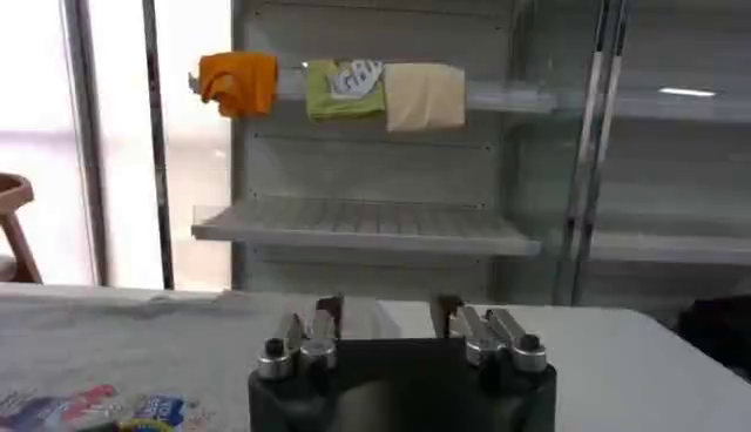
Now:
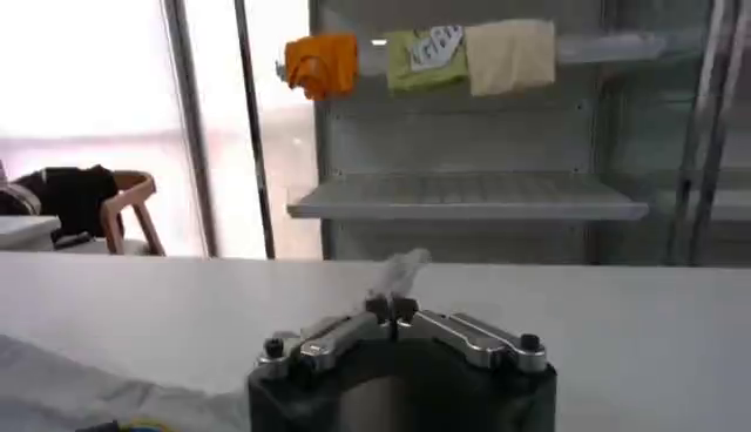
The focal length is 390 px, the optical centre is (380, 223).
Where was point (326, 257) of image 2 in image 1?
[236, 285]
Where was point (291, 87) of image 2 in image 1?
[204, 101]
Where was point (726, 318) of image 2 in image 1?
[594, 352]
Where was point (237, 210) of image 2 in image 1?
[136, 227]
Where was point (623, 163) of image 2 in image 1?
[522, 203]
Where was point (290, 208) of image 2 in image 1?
[196, 229]
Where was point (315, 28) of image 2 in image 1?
[237, 46]
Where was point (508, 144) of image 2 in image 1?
[423, 178]
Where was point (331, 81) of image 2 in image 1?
[248, 100]
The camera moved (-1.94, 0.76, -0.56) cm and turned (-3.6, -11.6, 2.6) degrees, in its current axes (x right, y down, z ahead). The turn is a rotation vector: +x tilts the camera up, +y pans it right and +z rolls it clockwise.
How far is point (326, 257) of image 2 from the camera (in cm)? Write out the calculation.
In image 1: (236, 285)
Lens distortion: small
Without the rotation = (236, 285) rotated by (3.6, 11.6, -2.6) degrees = (324, 262)
Disparity in y = 262 − 257 = 5 px, too small to triangulate
Depth ≈ 146.5 cm
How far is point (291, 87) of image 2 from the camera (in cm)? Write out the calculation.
In image 1: (204, 101)
Lens distortion: small
Without the rotation = (204, 101) rotated by (3.6, 11.6, -2.6) degrees = (284, 89)
Disparity in x = 284 − 291 = -7 px, too small to triangulate
Depth ≈ 98.1 cm
